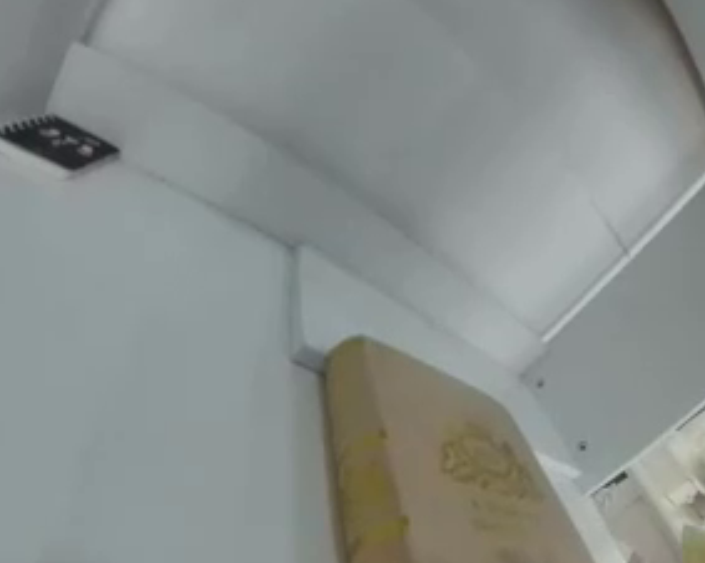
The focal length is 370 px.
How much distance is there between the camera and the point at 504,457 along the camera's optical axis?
21.0 centimetres

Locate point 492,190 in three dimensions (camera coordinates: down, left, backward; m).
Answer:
(-0.118, -0.166, -0.457)

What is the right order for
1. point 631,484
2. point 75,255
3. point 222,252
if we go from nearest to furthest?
point 75,255, point 222,252, point 631,484

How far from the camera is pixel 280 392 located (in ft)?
0.704

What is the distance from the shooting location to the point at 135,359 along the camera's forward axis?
17.5cm

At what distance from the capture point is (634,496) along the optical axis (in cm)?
67.0

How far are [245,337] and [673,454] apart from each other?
112.1 centimetres

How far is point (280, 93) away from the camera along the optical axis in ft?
1.284

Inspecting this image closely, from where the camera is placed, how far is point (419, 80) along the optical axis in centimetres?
39.9

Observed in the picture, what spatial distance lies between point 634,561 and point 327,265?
798 mm

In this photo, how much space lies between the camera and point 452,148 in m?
0.432

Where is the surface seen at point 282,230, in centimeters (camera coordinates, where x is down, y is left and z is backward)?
(-5.5, 7.3, -41.5)

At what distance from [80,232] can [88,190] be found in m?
0.068

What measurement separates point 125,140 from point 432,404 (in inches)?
14.64

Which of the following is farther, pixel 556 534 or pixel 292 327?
pixel 292 327

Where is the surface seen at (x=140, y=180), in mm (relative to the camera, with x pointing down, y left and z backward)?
(-100, 193, -345)

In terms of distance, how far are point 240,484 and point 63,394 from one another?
85 millimetres

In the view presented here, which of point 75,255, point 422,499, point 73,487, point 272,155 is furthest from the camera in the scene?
point 272,155

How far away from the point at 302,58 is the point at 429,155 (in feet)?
0.547

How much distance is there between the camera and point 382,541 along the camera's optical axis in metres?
0.122

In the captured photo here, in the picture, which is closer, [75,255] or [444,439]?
[444,439]

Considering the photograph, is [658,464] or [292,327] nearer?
[292,327]

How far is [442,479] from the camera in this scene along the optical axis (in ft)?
0.516
